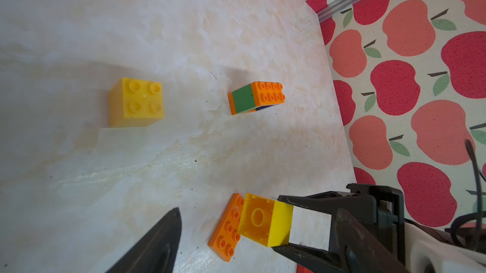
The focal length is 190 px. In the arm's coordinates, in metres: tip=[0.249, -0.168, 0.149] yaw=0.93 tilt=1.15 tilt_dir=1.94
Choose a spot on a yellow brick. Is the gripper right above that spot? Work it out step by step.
Yellow brick: at (135, 95)
Going straight down, the gripper lands at: (144, 209)
Gap right in the picture ≈ -0.041 m
Gap up in the picture ≈ 0.082 m
Picture right, in the arm's axes = (cos(yaw), sin(yaw)) = (cos(0.93), sin(0.93)) = (0.598, 0.802)
Picture up, in the arm's axes = (-sin(yaw), cos(yaw)) = (-0.802, 0.598)
Move = gap right · picture right + gap up · picture up = -0.041 · (0.598, 0.802) + 0.082 · (-0.802, 0.598) = (-0.090, 0.016) m
Target = tip + move = (0.249, -0.168) + (-0.090, 0.016) = (0.159, -0.152) m
Distance to move = √((-0.090)² + 0.016²) = 0.091 m
Lined up (within 0.02 m)? 0.091 ≥ 0.02, so no
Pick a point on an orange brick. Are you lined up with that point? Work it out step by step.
Orange brick: at (222, 244)
Going straight down, the gripper lands at: (144, 209)
Gap right in the picture ≈ 0.087 m
Gap up in the picture ≈ -0.035 m
Picture right, in the arm's axes = (cos(yaw), sin(yaw)) = (cos(0.93), sin(0.93)) = (0.598, 0.802)
Picture up, in the arm's axes = (-sin(yaw), cos(yaw)) = (-0.802, 0.598)
Move = gap right · picture right + gap up · picture up = 0.087 · (0.598, 0.802) + (-0.035) · (-0.802, 0.598) = (0.080, 0.049) m
Target = tip + move = (0.249, -0.168) + (0.080, 0.049) = (0.329, -0.119) m
Distance to move = √(0.080² + 0.049²) = 0.094 m
Lined up (within 0.02 m)? 0.094 ≥ 0.02, so no
